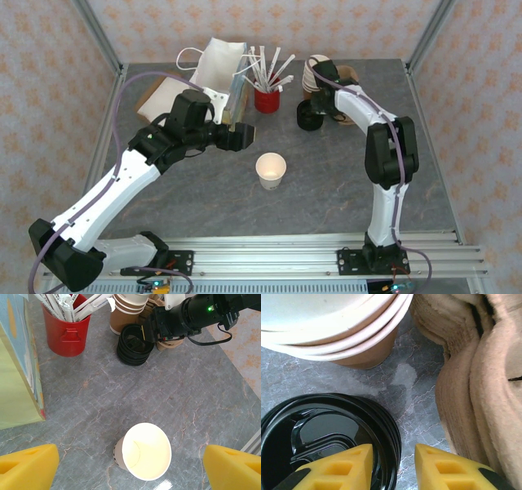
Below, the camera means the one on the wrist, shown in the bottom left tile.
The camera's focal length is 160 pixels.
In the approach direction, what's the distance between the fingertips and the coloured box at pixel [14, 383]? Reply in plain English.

85mm from the fingertips.

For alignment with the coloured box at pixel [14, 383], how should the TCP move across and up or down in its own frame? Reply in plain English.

Move 124mm to the left and 6mm up to align with the coloured box at pixel [14, 383].

